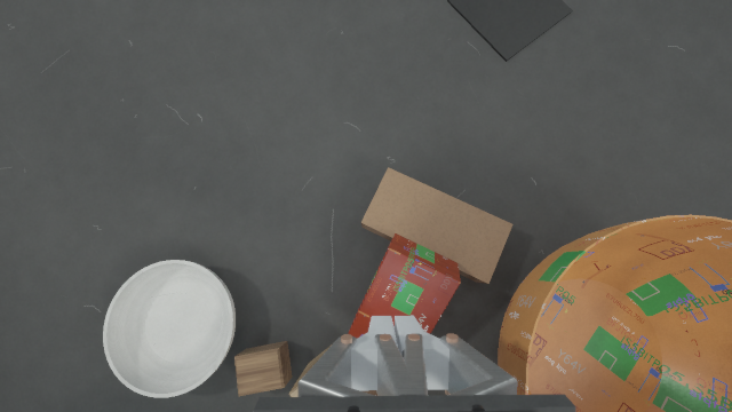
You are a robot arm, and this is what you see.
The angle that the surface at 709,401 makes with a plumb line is 35°.
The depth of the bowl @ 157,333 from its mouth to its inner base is 1.9 cm.
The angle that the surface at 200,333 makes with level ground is 0°.
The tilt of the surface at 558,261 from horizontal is 87°.
